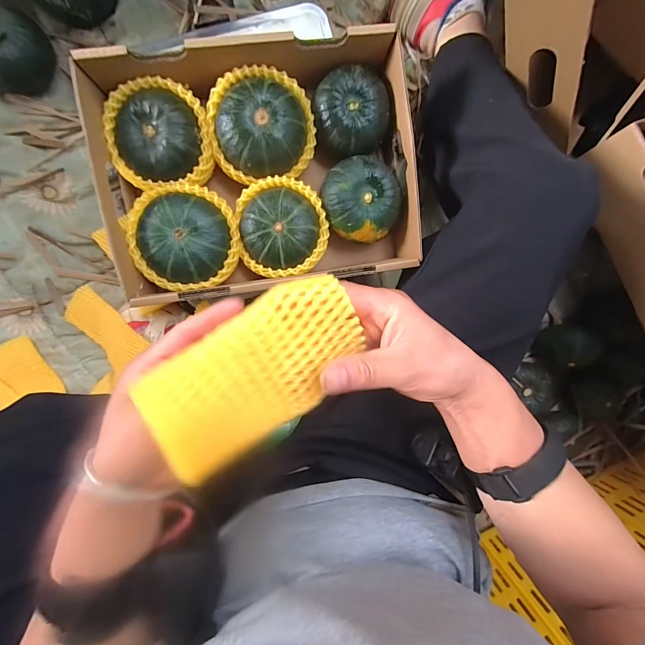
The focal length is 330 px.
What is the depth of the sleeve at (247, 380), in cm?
20.5
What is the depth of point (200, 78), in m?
0.359
